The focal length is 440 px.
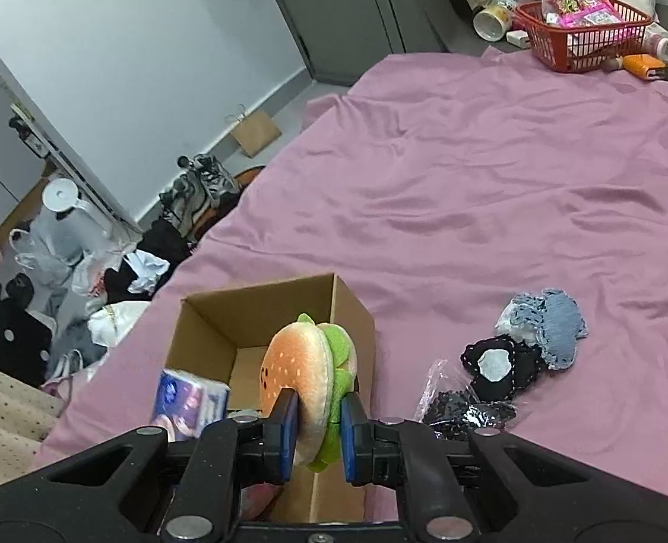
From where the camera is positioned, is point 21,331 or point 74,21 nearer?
point 74,21

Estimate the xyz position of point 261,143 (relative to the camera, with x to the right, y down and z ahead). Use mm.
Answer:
(-248, -444, 1476)

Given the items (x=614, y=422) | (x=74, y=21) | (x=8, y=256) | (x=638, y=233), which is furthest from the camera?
(x=8, y=256)

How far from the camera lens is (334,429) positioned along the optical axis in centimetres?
13.1

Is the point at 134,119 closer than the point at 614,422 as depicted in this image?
No

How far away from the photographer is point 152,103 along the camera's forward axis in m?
1.254

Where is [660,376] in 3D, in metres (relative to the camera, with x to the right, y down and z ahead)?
(0.247, 0.075, 0.261)

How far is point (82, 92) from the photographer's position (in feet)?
3.519

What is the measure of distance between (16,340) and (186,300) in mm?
1119

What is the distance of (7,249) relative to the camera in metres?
1.860

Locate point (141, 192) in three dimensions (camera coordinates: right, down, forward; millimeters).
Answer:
(-631, -266, 1345)

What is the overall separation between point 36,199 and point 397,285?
2.320 metres

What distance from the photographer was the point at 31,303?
4.770ft

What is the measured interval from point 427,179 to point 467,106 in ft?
0.434

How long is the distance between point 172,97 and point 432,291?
1.241 m

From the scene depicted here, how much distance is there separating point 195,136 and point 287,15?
1.904 ft

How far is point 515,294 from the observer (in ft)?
1.157

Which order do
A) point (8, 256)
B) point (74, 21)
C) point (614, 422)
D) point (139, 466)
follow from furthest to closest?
1. point (8, 256)
2. point (74, 21)
3. point (614, 422)
4. point (139, 466)

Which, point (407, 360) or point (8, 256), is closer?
point (407, 360)

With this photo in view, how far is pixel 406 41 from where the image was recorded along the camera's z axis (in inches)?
48.98

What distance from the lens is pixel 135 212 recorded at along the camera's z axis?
1351 millimetres

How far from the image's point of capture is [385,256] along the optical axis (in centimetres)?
43.5

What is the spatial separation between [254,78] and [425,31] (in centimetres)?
65.0
